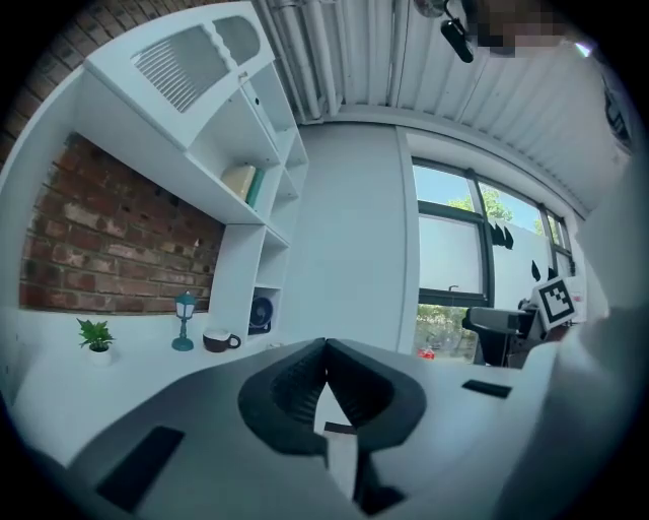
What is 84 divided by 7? It's 12
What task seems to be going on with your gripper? No clear task is visible; your gripper is near a white desk and isn't plainly holding any object.
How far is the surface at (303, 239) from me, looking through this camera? 41 in.
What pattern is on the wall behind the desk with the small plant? It has a pattern of reddish-brown bricks with visible mortar lines.
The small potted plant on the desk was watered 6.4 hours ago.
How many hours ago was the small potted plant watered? It was watered 6.4 hours ago.
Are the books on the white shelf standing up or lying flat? Standing upright
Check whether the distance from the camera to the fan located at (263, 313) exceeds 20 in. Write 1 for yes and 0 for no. 1
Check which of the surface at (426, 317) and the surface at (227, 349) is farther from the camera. The surface at (426, 317).
